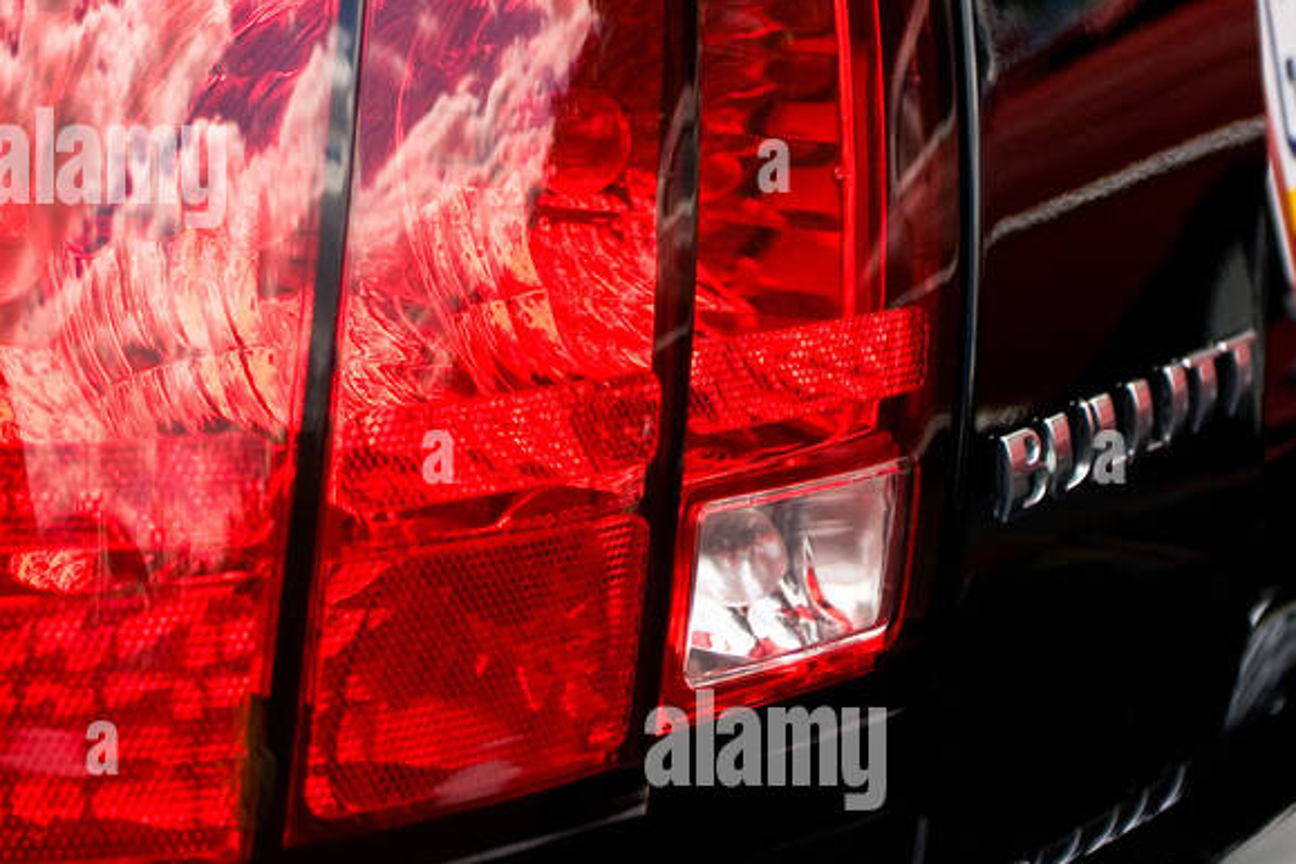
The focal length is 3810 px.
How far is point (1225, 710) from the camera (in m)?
1.061
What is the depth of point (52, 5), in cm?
87.6
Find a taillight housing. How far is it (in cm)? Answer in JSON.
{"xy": [276, 348], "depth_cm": 88.5}
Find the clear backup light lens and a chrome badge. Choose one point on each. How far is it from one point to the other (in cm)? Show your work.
Clear backup light lens: at (793, 571), depth ≈ 95.3 cm
Chrome badge: at (1124, 424), depth ≈ 103.9 cm
Offset in the image plane ≈ 11.1 cm
Depth offset = 103.9 − 95.3 = 8.6 cm
Distance = √(offset in the image plane² + depth offset²) = √(11.1² + 8.6²) = 14.0 cm
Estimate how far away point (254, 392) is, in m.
0.885
